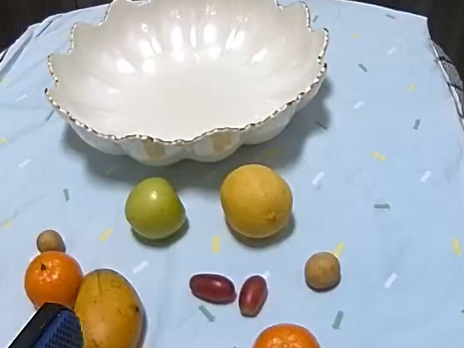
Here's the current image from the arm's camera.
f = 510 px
Operator: Width of the yellow round fruit seen at (x=255, y=197) please. Report lengths in millimeters.
Robot: About 54 mm.
Operator: Could you estimate how far the green apple is from the camera (millimeters)?
Robot: About 382 mm.
Operator: how far is the green apple seen at (x=153, y=208) from the yellow round fruit seen at (x=255, y=197) in real life
Report lengths in millimeters.
Robot: About 79 mm.
